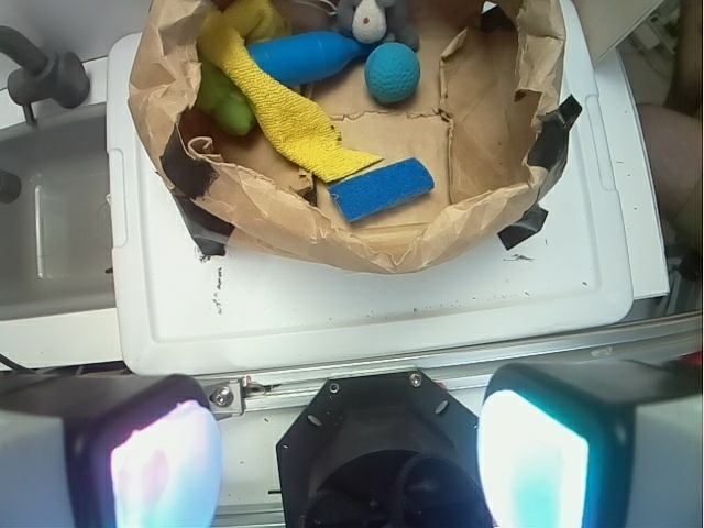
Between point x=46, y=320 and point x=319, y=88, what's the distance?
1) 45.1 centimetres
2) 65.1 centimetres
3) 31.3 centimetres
3) 31.3 centimetres
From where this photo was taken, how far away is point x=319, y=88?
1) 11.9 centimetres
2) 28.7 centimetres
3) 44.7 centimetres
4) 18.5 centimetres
2) 28.7 centimetres
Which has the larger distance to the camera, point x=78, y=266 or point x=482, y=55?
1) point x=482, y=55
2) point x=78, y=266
2) point x=78, y=266
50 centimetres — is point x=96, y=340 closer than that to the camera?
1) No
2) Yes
2) Yes
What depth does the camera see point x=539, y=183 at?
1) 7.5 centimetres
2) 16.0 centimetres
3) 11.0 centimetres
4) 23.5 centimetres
2) 16.0 centimetres
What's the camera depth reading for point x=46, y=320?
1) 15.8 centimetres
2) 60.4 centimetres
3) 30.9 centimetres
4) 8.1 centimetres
3) 30.9 centimetres
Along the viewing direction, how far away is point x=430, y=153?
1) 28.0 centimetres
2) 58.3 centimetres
1) 28.0 centimetres
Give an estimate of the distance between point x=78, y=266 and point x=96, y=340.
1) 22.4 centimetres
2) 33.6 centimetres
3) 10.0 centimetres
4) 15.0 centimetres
3) 10.0 centimetres
